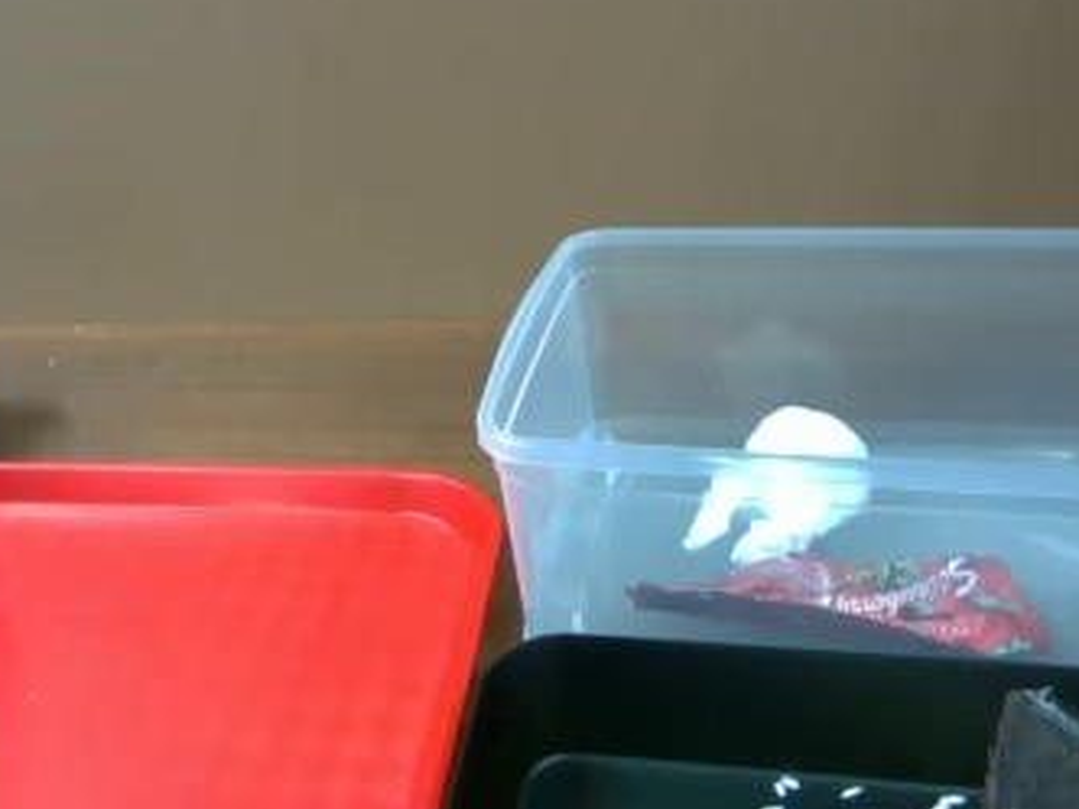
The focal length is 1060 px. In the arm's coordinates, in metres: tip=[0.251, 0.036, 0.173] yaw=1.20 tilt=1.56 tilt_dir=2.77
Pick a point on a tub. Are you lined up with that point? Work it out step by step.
Tub: at (1012, 287)
Going straight down, the gripper lands: below the picture
Gap right in the picture ≈ 0.203 m
Gap up in the picture ≈ 0.317 m
Picture right, in the arm's axes = (cos(yaw), sin(yaw)) = (cos(1.20), sin(1.20)) = (0.362, 0.932)
Picture up, in the arm's axes = (-sin(yaw), cos(yaw)) = (-0.932, 0.362)
Move = gap right × picture right + gap up × picture up = 0.203 × (0.362, 0.932) + 0.317 × (-0.932, 0.362) = (-0.222, 0.304) m
Target = tip + move = (0.251, 0.036) + (-0.222, 0.304) = (0.029, 0.340) m
Length of the move = √((-0.222)² + 0.304²) = 0.376 m
Lined up (within 0.02 m)? 0.376 ≥ 0.02, so no
